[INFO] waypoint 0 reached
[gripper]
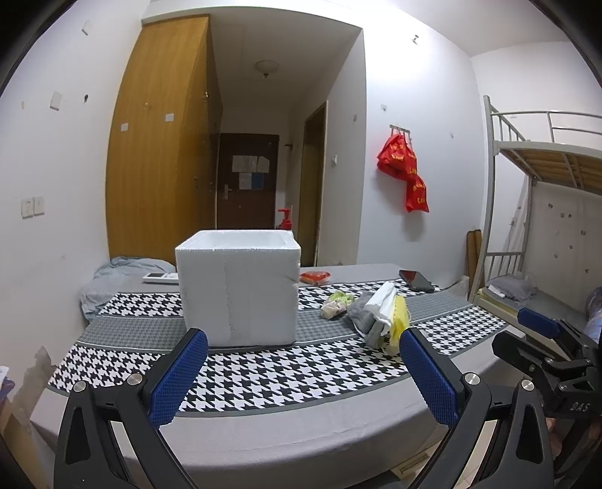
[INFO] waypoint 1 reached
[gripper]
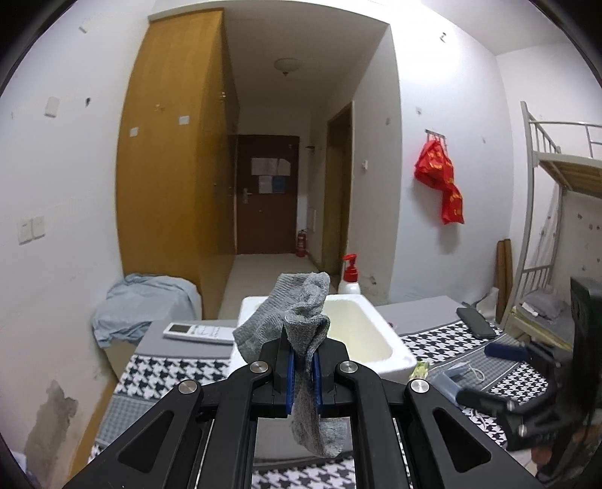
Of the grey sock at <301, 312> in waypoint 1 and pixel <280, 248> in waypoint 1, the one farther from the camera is pixel <280, 248> in waypoint 1.
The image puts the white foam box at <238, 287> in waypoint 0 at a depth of 0.3 m.
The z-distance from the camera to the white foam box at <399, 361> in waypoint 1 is 0.2 m.
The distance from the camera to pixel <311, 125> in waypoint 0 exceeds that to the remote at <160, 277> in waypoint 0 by 2.0 m.
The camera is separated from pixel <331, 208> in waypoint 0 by 2.1 m.
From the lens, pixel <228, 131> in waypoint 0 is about 3.4 m away.
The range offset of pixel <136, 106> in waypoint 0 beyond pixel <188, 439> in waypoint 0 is 0.9 m.
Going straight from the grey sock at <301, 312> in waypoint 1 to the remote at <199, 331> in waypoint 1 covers 0.5 m.
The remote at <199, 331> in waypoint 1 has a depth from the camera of 0.5 m.
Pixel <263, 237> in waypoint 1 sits 3.9 m from the camera.
